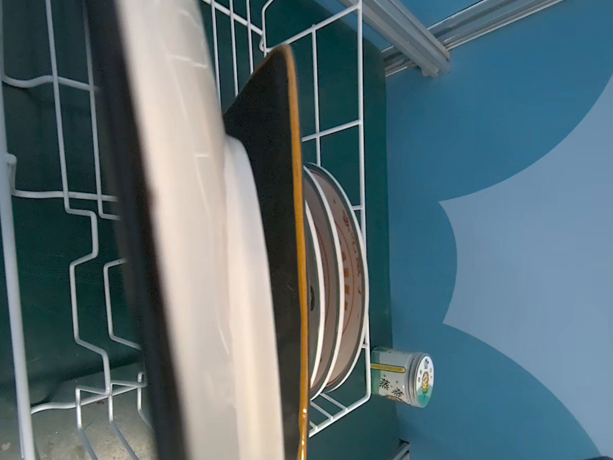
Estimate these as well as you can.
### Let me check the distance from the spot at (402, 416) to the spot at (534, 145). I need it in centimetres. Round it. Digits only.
52

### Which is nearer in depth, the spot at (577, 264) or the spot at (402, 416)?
spot at (577, 264)

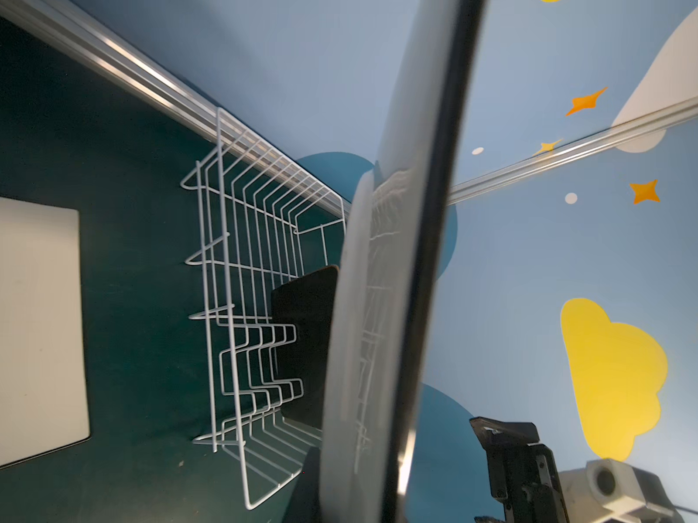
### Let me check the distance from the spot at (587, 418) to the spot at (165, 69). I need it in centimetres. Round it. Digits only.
104

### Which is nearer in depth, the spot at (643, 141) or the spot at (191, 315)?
spot at (191, 315)

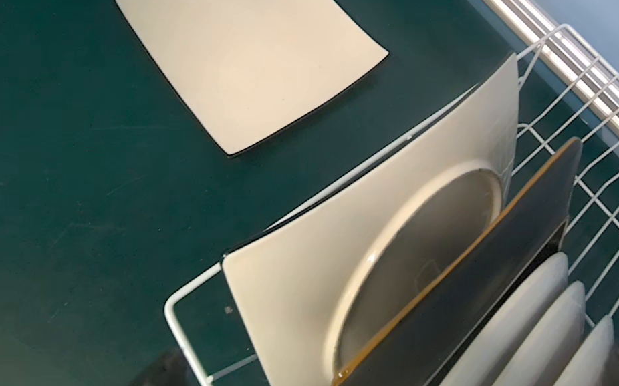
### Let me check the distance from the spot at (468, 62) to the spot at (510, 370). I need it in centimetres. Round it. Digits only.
39

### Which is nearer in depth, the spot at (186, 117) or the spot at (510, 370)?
spot at (510, 370)

